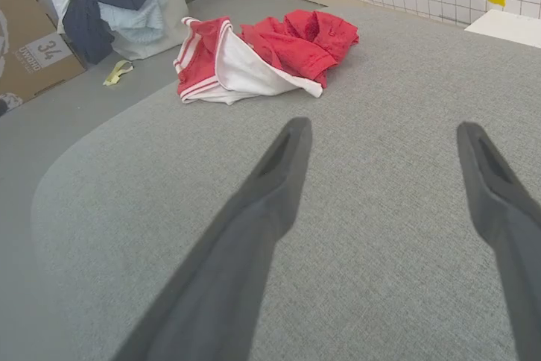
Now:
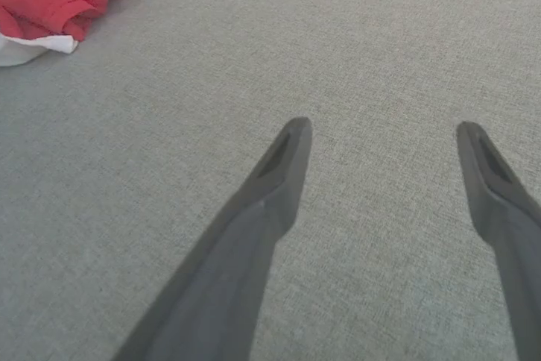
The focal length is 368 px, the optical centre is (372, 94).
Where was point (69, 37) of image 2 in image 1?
[319, 85]
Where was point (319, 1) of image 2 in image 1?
[525, 80]
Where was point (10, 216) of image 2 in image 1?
[306, 223]
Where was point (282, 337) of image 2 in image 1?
out of view
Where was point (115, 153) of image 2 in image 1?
[384, 188]
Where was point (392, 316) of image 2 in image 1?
out of view
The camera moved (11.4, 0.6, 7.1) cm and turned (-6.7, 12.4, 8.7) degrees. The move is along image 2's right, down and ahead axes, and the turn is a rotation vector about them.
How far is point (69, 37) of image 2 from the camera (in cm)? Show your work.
Same point in image 1: (319, 85)
Lens distortion: too large to triangulate
Estimated depth ≈ 31.2 cm
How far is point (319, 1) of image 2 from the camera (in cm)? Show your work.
Same point in image 1: (525, 80)
Lens distortion: small
Without the rotation = (525, 80) rotated by (6.7, -12.4, -8.7) degrees = (433, 23)
Shift in x = 433 - 319 = 114 px
Pixels from centre = 433 - 372 = 61 px
Depth = (focal length · move right - pixels from centre · move ahead) / shift = (368 · 11.4 - 61 · 7.1) / 114 = (4195.2 - 433.1) / 114 = 3762.1 / 114 = 33.0 cm
